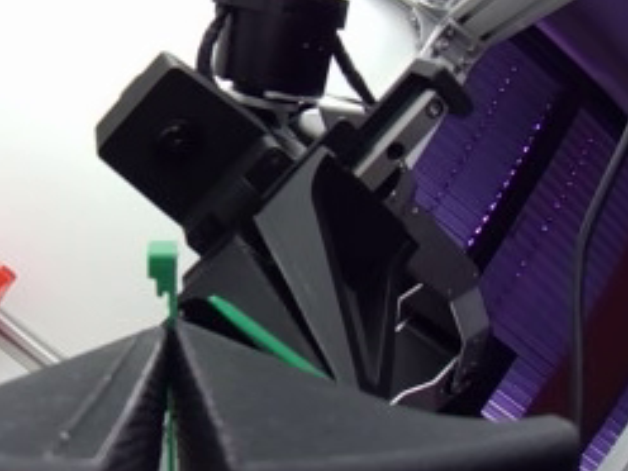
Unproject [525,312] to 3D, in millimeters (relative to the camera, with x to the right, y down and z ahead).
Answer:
(1069, 391, 2726)

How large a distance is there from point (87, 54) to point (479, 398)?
1661 mm

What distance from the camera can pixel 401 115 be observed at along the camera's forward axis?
0.192 metres

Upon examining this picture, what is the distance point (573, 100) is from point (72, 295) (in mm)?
2617

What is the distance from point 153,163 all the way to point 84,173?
2.109ft

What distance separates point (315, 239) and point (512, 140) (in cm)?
285.5

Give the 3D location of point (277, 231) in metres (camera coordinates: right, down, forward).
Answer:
(-0.011, -0.001, 0.166)

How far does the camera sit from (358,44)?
81.9 centimetres

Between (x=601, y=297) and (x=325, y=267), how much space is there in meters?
2.502

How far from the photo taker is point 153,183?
0.639ft

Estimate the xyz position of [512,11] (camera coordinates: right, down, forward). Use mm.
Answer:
(264, -268, 658)

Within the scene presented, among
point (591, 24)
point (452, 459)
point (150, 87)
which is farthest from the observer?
point (591, 24)

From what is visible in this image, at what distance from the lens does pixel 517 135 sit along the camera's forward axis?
2782 mm

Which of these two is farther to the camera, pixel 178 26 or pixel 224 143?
pixel 178 26

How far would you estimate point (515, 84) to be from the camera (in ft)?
9.079

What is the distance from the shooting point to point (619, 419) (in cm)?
237.8

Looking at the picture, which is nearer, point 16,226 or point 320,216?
point 320,216

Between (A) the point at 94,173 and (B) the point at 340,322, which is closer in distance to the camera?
(B) the point at 340,322

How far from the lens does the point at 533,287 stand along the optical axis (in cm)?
272.3

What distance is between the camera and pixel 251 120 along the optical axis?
19.9cm

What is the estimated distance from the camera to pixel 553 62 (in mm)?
2666

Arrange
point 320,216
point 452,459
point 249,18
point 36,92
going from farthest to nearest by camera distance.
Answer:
point 36,92, point 249,18, point 320,216, point 452,459

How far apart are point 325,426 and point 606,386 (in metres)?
2.602
